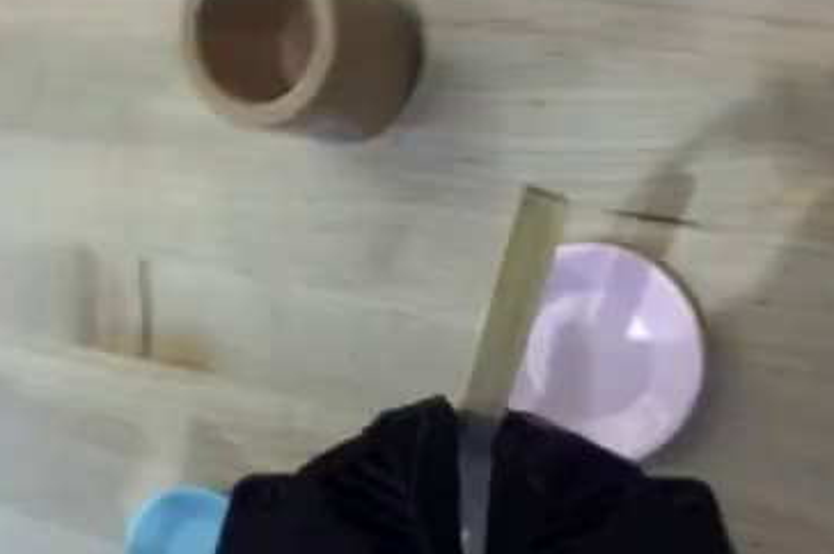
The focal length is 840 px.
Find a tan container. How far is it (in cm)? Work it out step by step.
Position in the image: (273, 62)
Opposite edges: (189, 53), (420, 53)
Apparent size = 420 − 189 = 231 px
Physical size ≈ 8.0 cm
Depth = focal length × physical size / apparent size = 840 × 8.0 / 231 = 29.1 cm
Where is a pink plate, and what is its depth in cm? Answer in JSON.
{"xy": [608, 383], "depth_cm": 29.5}
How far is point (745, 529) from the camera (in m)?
0.291
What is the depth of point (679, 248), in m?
0.284
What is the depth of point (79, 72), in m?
0.358
